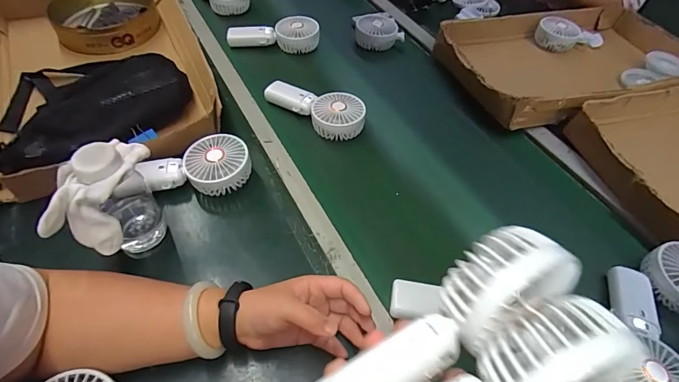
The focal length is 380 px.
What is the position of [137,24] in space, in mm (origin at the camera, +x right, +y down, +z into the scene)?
(-367, -303, 690)

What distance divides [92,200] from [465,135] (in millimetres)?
582

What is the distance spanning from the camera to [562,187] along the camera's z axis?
1.993ft

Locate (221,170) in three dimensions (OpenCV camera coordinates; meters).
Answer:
(-0.160, -0.028, 0.518)

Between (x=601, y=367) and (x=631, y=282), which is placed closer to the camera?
(x=601, y=367)

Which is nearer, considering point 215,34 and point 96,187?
point 96,187

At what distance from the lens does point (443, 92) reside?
748mm

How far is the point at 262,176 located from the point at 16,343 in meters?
0.32

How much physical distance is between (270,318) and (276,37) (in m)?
0.58

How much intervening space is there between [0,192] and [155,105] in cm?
22.3

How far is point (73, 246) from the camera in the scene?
50.0 centimetres

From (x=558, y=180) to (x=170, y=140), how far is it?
58.8cm

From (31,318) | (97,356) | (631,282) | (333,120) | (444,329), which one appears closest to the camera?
(444,329)

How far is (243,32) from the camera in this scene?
74.8 centimetres

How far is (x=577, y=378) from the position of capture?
0.632 ft

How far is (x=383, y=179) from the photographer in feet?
1.95

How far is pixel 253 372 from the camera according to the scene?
399mm

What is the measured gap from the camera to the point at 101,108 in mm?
545

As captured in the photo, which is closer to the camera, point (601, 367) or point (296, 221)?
point (601, 367)

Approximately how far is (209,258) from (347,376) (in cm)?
31.2

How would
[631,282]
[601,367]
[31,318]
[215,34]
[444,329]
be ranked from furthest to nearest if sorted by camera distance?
[215,34]
[631,282]
[31,318]
[444,329]
[601,367]

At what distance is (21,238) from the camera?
1.580ft

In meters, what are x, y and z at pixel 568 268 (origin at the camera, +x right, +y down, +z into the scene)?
(0.141, 0.048, 0.240)
